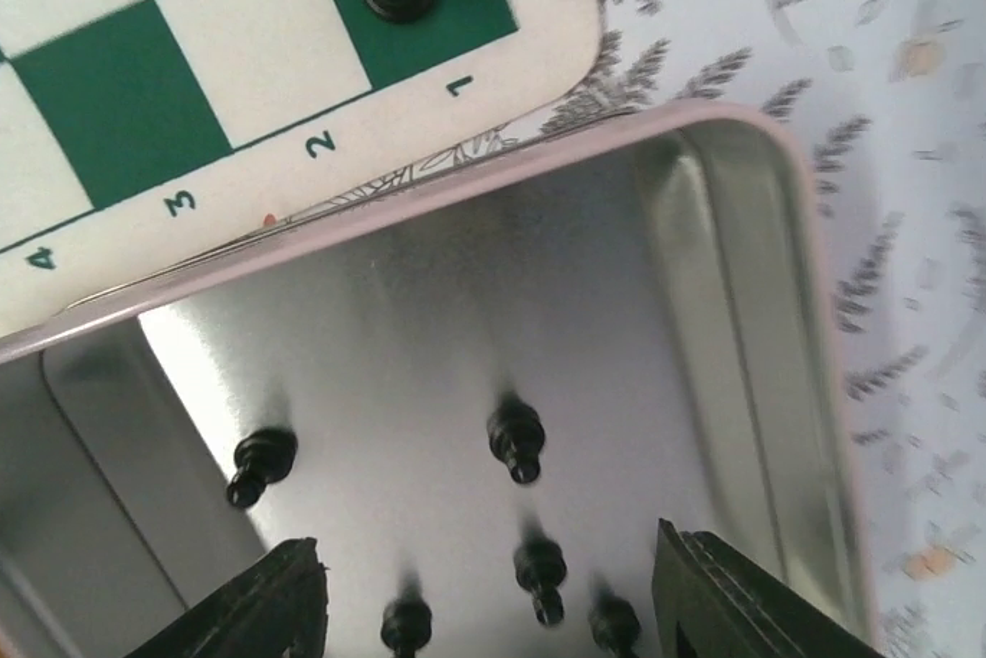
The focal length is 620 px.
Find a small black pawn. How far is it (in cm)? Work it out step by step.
Position in the image: (265, 452)
Edges: (239, 442), (274, 483)
Size in the image = √((274 − 239)² + (483 − 442)²) = 54 px
Physical size ≈ 1.4 cm
Distance = focal length × physical size / size in the image = 620 × 1.4 / 54 = 16.1 cm
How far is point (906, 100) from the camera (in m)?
0.16
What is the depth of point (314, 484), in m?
0.18
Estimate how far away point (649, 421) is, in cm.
18.0
